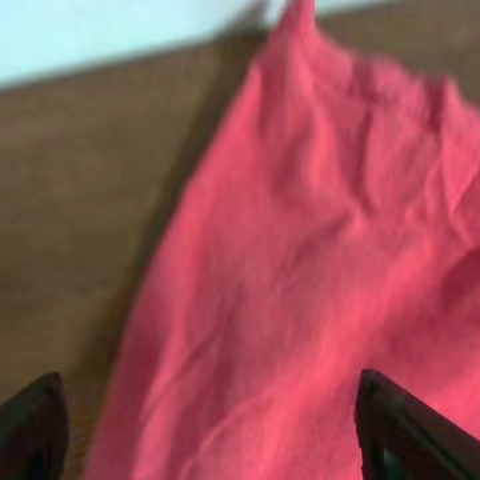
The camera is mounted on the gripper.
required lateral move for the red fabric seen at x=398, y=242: right
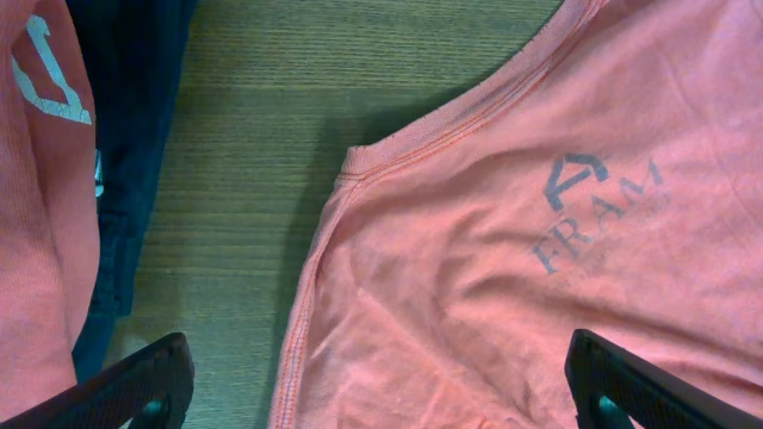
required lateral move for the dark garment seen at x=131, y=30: left
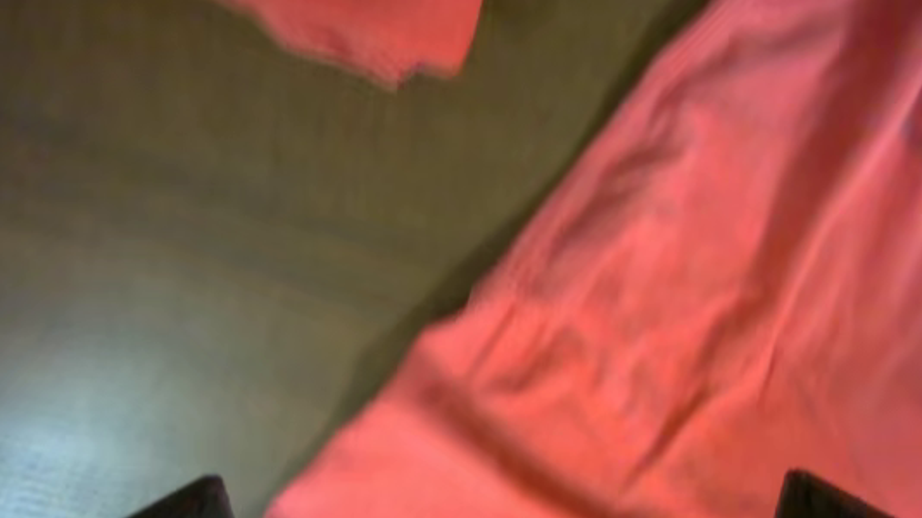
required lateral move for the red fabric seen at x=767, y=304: right
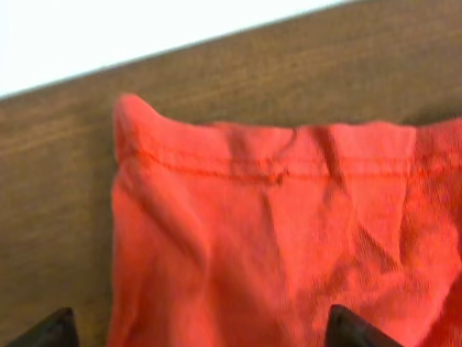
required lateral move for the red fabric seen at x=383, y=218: right
